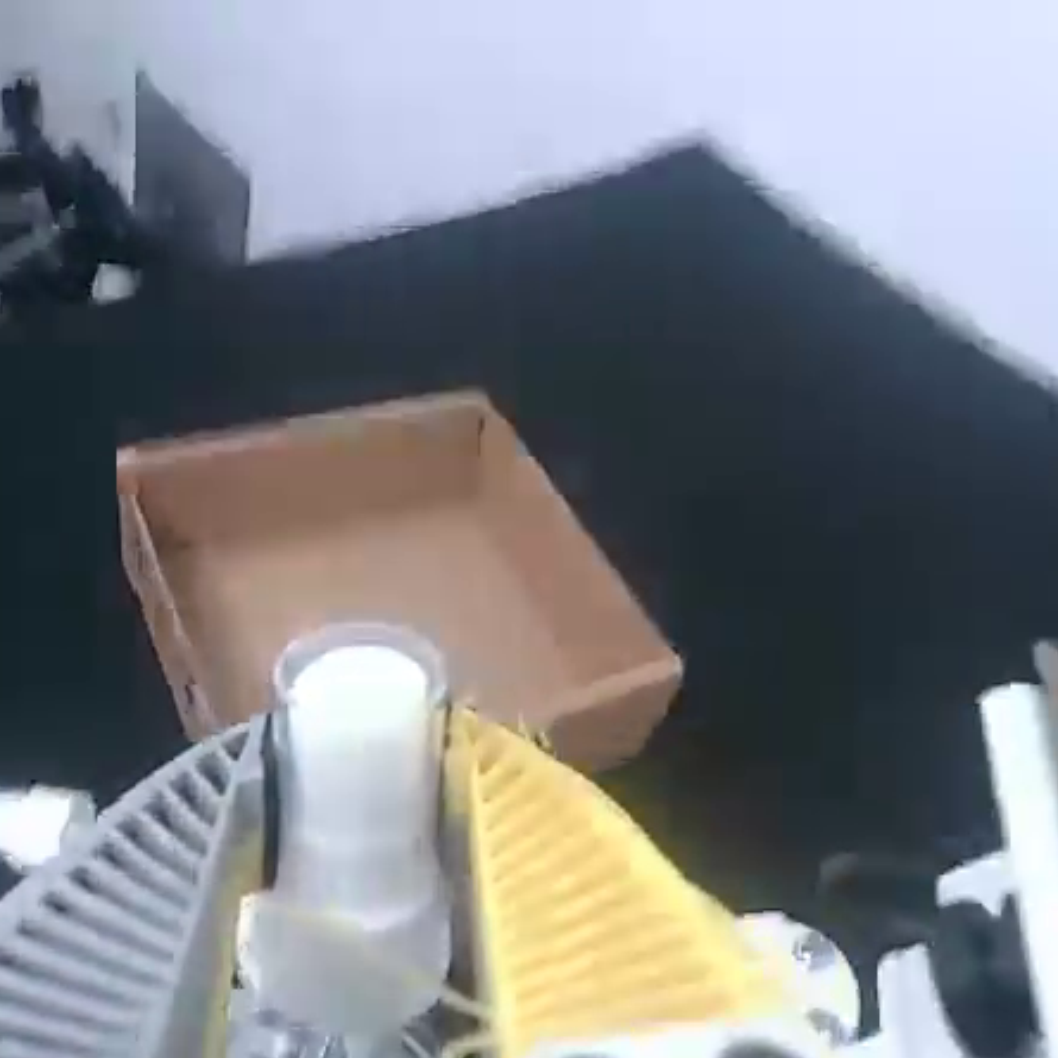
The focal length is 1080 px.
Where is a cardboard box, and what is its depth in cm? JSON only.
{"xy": [410, 512], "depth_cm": 47.9}
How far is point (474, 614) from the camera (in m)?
0.455
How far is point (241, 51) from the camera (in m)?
1.052
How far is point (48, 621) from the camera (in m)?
0.417
